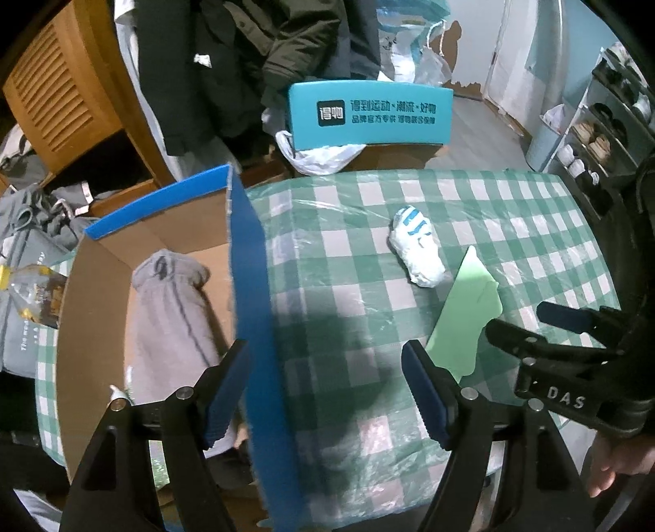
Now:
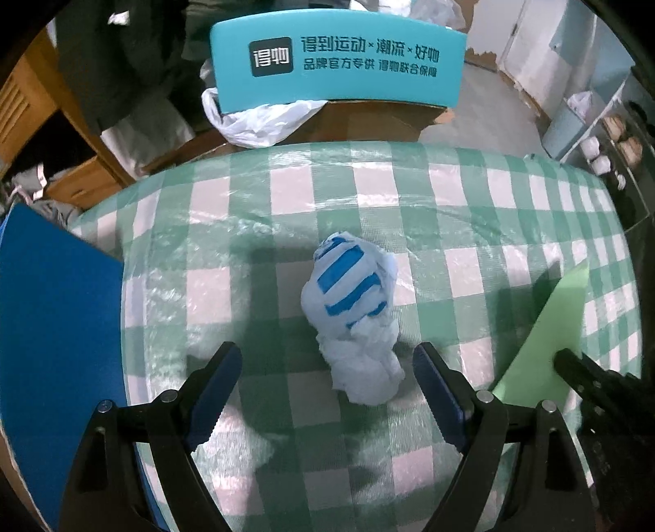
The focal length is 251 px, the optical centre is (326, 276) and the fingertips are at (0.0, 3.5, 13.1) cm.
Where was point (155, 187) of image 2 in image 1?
[284, 188]
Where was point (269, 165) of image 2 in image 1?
[357, 181]
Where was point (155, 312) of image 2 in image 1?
[305, 250]
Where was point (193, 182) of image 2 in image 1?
[312, 187]
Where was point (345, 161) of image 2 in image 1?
[396, 179]
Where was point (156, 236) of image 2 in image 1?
[296, 213]
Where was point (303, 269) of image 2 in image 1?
[385, 230]
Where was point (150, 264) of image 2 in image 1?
[296, 227]
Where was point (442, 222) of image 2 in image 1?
[448, 209]
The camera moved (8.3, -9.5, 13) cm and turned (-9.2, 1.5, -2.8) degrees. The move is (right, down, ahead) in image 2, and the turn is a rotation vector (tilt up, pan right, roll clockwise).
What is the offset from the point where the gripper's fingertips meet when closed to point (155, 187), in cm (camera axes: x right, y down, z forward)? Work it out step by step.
In image 1: (284, 188)
Lens distortion: too large to triangulate
Depth by eye ≈ 15.9 cm
Right of the camera ≈ -13.7 cm
Down from the camera ≈ -7.1 cm
Offset = (right, down, depth) - fingertips = (-13.7, -7.1, 15.9) - (0.0, 3.5, 13.1) = (-13.7, -10.6, 2.8) cm
If I closed now, would that point be between the fingertips? no
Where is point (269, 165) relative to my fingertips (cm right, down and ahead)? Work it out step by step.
In image 1: (357, 181)
Lens distortion: too large to triangulate
Depth by eye ≈ 16.7 cm
Right of the camera ≈ -4.1 cm
Down from the camera ≈ -8.0 cm
Offset = (right, down, depth) - fingertips = (-4.1, -8.0, 16.7) - (0.0, 3.5, 13.1) = (-4.1, -11.5, 3.6) cm
If I closed now, would that point be between the fingertips? no
